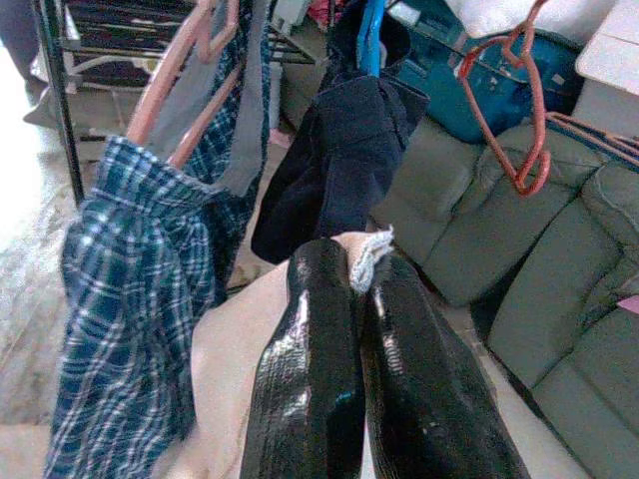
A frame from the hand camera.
camera to the spot at (208, 40) longer than camera to the spot at (607, 413)? Answer yes or no.
Answer:
no
I'm wondering how far the spot at (208, 40) is from the spot at (231, 55). (in centimetres) Leave out the unit.
Answer:
5.9
Can you estimate how far the spot at (470, 195) is from the spot at (607, 413)? (in centimetres) Leave out the unit.
Answer:
54.0
Determine the distance from the spot at (144, 225) to the spot at (19, 216). (in centimetres) Leave out the unit.
Answer:
108.0
Where along the depth axis is the spot at (231, 55), counting from the camera? (in centimetres) Leave out the unit.
Answer:
32.4
